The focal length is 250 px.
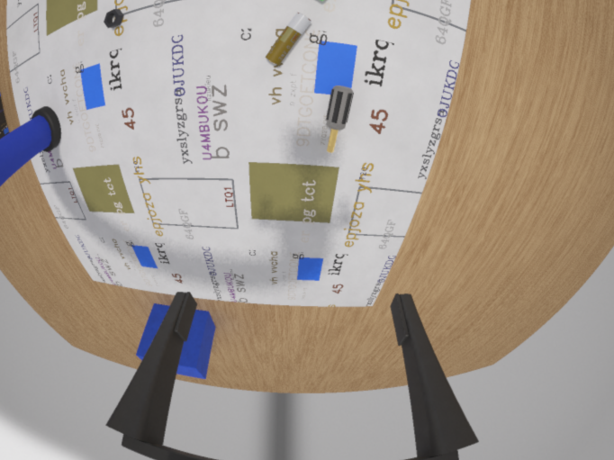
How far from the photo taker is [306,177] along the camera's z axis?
380mm

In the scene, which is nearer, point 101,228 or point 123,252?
point 101,228

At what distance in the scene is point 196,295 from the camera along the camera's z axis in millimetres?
583

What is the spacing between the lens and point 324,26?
0.238 meters

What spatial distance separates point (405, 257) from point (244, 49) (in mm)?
1440

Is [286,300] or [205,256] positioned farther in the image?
[286,300]

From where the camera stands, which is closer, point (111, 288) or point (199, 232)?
point (199, 232)

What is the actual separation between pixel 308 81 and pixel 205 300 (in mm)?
1775

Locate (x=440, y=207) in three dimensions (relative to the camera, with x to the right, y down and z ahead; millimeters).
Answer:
(712, -118, 1216)

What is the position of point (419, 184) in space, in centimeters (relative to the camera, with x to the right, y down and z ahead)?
(18.7, -7.5, 38.9)

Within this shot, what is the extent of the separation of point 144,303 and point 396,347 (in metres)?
2.516

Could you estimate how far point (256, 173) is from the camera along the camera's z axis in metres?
0.373

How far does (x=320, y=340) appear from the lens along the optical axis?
216.5cm

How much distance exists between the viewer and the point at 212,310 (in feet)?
5.960

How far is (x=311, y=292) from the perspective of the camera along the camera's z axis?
1.868 ft

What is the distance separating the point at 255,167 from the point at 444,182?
1077 mm

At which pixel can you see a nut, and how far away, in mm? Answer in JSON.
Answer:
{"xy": [117, 20], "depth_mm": 186}

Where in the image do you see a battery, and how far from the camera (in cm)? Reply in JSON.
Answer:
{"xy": [288, 38], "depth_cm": 23.2}

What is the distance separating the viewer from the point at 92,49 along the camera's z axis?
0.211 meters

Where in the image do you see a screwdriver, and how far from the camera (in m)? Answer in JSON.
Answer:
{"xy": [338, 112], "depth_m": 0.289}
